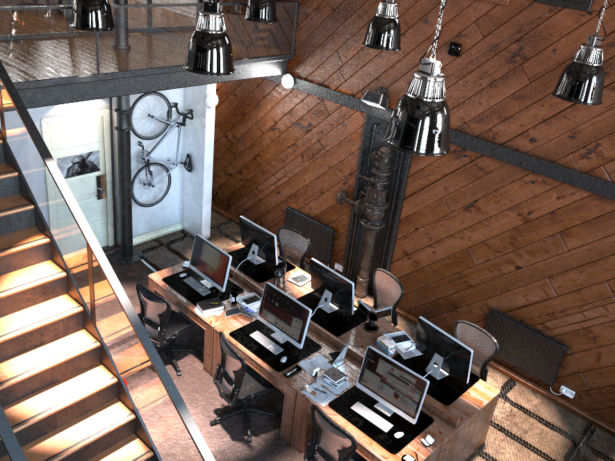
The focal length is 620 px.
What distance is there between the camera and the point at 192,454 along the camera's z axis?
15.8ft

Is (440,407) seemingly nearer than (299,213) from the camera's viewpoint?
Yes

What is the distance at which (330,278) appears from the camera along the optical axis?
7410 millimetres

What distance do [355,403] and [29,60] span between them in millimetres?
4810

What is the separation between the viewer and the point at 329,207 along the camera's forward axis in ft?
31.1

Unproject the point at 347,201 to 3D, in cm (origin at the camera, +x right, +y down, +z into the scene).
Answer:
(58, -42, 903)

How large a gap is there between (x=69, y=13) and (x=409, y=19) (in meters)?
3.96

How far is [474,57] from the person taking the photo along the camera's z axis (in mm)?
7172

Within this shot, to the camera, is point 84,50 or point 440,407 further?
point 84,50

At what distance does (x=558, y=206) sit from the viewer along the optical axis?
6.99 m

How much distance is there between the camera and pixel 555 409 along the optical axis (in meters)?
7.57

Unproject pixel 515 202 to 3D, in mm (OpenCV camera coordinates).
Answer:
(2488, -337, 7336)

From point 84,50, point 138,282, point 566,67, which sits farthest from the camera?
point 138,282

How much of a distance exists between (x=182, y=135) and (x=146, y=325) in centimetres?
370

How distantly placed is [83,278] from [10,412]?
3.82 feet

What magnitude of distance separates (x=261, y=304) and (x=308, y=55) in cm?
388

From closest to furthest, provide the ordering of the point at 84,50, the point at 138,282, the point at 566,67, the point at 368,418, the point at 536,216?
the point at 566,67 < the point at 368,418 < the point at 84,50 < the point at 536,216 < the point at 138,282

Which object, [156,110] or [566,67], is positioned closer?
[566,67]

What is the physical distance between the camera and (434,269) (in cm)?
842

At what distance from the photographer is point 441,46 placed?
7.43m

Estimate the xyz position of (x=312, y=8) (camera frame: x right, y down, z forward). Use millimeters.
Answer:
(69, -3127, 8614)

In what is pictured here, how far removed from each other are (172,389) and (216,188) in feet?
22.5

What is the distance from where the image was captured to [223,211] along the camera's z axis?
11.2 metres
